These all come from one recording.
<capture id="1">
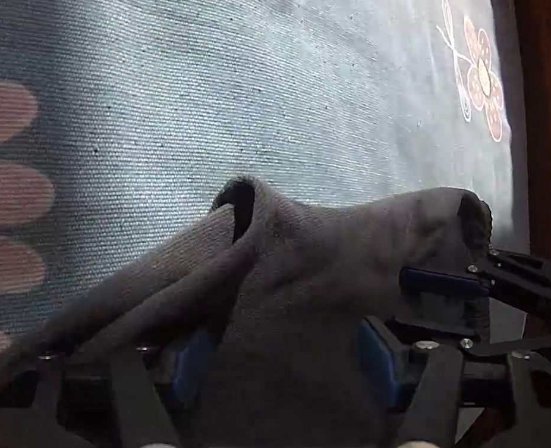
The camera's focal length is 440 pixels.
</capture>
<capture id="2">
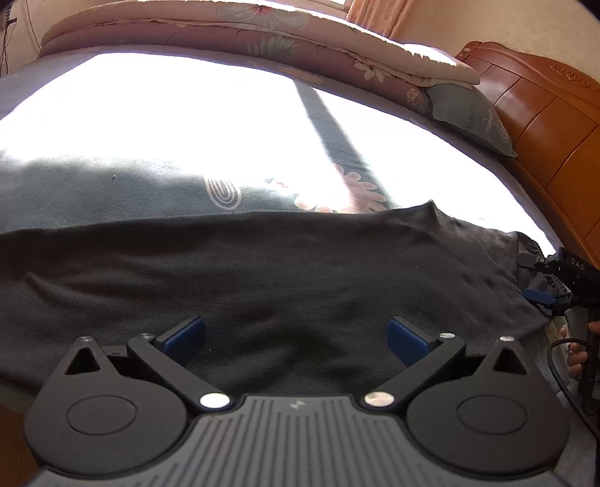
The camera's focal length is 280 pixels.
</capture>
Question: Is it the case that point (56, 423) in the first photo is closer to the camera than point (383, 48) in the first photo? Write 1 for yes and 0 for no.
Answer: 1

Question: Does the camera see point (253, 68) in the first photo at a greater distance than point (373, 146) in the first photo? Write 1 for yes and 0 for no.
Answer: 0

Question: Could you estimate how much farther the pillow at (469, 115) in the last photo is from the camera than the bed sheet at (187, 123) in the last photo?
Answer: That's about 17.9 inches.

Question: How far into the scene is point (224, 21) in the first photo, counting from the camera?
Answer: About 7.1 inches from the camera.

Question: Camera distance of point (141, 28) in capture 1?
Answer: It's roughly 5.9 inches from the lens.

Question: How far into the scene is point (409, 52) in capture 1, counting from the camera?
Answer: Looks like 13.0 inches.

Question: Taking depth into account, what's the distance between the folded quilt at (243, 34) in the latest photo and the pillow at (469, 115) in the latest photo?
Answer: Best guess: 33.0 inches.

